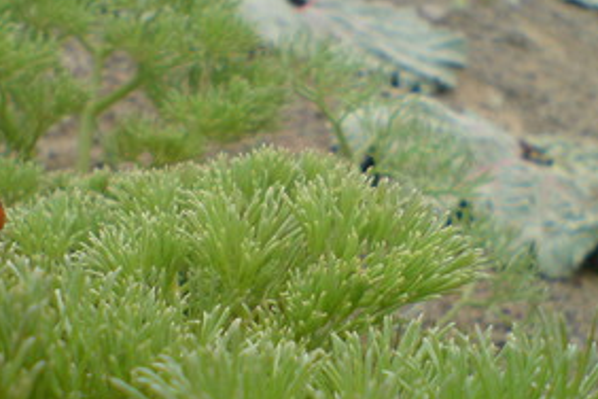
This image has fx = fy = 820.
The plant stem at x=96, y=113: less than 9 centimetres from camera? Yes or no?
no

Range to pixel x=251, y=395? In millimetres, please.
Approximately 85 millimetres.

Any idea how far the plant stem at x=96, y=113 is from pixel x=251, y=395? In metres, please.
~0.107 metres

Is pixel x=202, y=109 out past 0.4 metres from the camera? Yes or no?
no

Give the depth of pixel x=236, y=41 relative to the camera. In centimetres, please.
16.3 centimetres or so.

